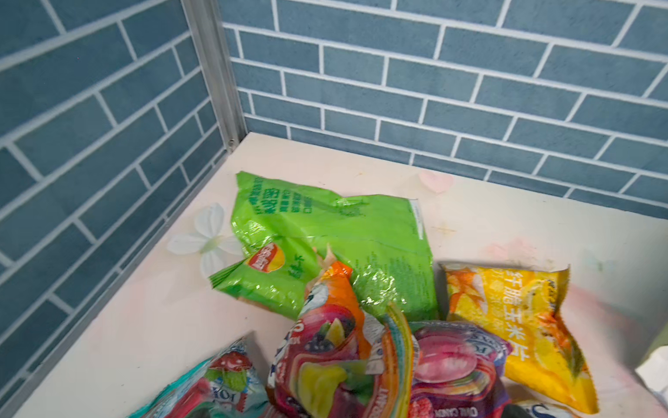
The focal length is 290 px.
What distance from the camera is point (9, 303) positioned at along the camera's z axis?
0.277 meters

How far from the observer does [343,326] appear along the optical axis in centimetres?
19.2

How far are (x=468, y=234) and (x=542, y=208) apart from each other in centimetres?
12.6

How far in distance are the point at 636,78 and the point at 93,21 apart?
0.565 metres

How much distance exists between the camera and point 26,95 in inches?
10.94

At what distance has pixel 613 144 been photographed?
365mm

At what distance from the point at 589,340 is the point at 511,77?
0.954 feet

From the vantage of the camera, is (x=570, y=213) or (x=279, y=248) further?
(x=570, y=213)

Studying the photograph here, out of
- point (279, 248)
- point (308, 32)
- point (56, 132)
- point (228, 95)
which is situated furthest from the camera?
point (228, 95)

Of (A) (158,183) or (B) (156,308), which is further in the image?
(A) (158,183)

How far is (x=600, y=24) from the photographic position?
0.308m

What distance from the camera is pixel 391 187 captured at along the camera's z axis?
16.36 inches

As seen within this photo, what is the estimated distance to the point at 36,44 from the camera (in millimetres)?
282

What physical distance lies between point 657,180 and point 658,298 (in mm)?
165

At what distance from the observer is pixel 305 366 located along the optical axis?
0.172m

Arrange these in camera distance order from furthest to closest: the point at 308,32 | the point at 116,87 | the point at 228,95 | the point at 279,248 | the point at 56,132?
the point at 228,95, the point at 308,32, the point at 116,87, the point at 56,132, the point at 279,248

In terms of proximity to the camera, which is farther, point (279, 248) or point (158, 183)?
point (158, 183)

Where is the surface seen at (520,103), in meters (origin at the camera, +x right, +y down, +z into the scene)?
(0.239, -0.123, 0.374)

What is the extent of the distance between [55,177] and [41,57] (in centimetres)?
9.5

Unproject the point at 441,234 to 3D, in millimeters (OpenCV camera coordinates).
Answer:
(136, 32, 356)

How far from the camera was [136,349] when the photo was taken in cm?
26.7

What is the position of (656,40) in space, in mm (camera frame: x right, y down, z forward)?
(330, -159, 300)

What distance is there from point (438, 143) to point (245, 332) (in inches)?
14.09
